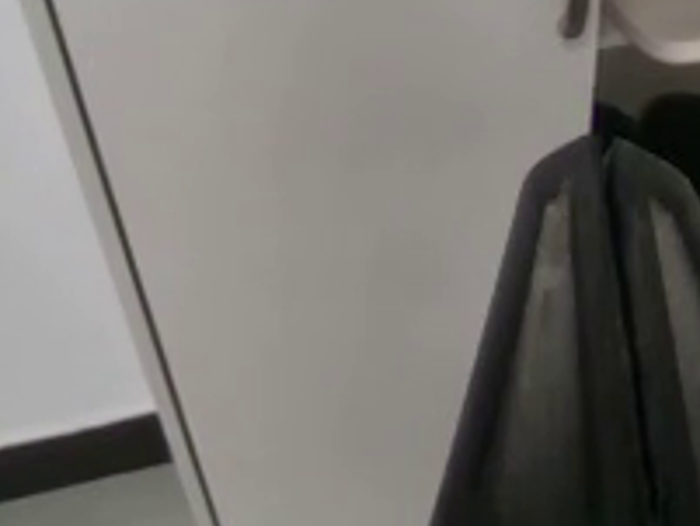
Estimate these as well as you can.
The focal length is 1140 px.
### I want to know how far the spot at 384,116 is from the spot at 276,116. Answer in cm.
About 5 centimeters.

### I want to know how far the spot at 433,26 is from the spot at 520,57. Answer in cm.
About 5 centimeters.

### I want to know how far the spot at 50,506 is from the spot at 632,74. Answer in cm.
About 63 centimeters.

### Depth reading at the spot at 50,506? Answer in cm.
About 106 centimeters.

